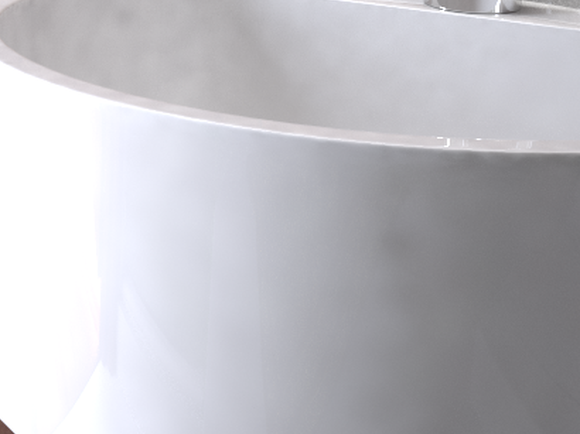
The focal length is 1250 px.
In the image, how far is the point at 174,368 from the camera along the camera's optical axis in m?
0.48

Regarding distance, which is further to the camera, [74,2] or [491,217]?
[74,2]

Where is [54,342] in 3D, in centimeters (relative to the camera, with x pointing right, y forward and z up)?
(-10, 52, -5)

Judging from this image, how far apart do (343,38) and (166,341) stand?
34 cm

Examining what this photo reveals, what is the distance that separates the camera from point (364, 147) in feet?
1.44

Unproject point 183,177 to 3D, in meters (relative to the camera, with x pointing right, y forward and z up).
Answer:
(-0.04, 0.46, 0.01)

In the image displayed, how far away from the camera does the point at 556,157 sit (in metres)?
0.44

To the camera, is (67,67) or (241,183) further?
(67,67)

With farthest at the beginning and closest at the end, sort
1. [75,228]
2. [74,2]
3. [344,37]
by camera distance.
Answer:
[344,37] > [74,2] > [75,228]

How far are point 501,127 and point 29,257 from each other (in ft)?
1.11

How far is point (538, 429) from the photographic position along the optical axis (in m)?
0.48

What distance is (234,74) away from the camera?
31.9 inches

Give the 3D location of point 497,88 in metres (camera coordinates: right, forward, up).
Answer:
(0.12, 0.75, 0.08)

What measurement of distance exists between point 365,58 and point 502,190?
345 millimetres

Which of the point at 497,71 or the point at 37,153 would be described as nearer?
the point at 37,153

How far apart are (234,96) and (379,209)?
38 centimetres

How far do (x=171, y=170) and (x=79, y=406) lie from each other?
12cm

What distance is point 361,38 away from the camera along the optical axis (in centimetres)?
77

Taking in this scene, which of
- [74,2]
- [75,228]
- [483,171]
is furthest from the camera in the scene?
[74,2]

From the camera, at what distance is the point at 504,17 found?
742mm

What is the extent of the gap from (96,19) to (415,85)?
0.64 feet

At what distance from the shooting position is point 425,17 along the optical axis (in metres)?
0.75

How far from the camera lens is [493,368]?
0.47 m
